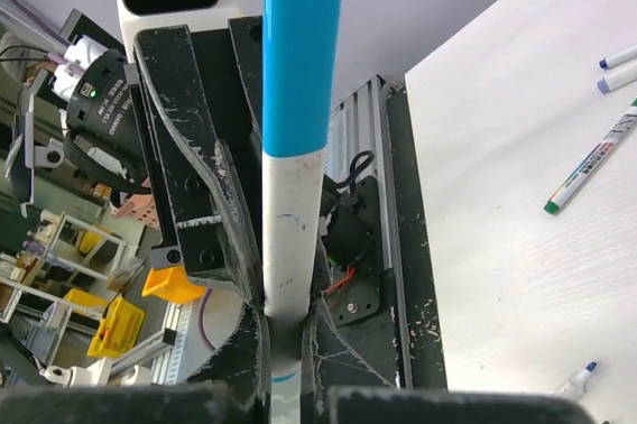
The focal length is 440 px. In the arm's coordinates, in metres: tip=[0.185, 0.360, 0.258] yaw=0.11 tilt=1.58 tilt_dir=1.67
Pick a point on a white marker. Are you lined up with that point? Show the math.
White marker: pixel (570, 390)
Where the gripper would land if lowered straight down: (289, 301)
Offset right in the image ~ 0.012 m
Offset up in the image ~ 0.032 m, ignoring height (the point only appears below the landing spot because of the viewpoint)
Image right, in the arm's axes = (cos(yaw), sin(yaw)) = (cos(0.11), sin(0.11)) = (0.994, 0.110)
Image up, in the arm's axes = (-sin(yaw), cos(yaw)) = (-0.110, 0.994)
Move = offset right * image right + offset up * image up = 0.012 * (0.994, 0.110) + 0.032 * (-0.110, 0.994) = (0.008, 0.033) m
New position = tip + move = (0.185, 0.360) + (0.008, 0.033) = (0.193, 0.393) m
Distance to move = sqrt(0.008**2 + 0.033**2) = 0.034 m
Lined up (within 0.02 m)? 0.034 >= 0.02, so no
